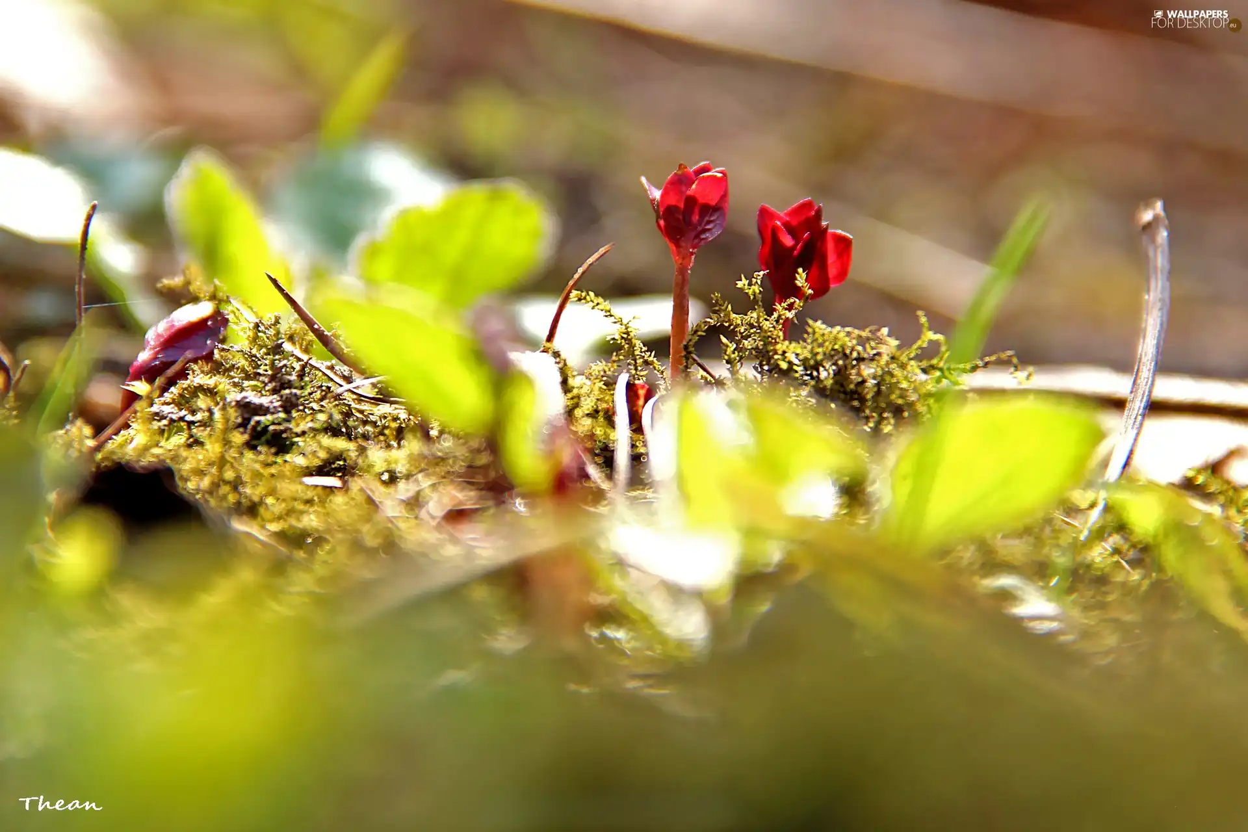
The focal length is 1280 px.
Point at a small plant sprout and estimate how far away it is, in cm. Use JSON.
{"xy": [686, 234], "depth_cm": 14.0}
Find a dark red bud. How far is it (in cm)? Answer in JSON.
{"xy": [801, 249], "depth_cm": 14.2}
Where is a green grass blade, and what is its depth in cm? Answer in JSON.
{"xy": [998, 281], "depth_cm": 14.2}
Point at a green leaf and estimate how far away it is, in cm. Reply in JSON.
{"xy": [988, 467], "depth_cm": 10.3}
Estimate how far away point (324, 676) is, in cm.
9.6
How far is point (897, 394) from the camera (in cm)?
13.8
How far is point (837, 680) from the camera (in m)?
0.10
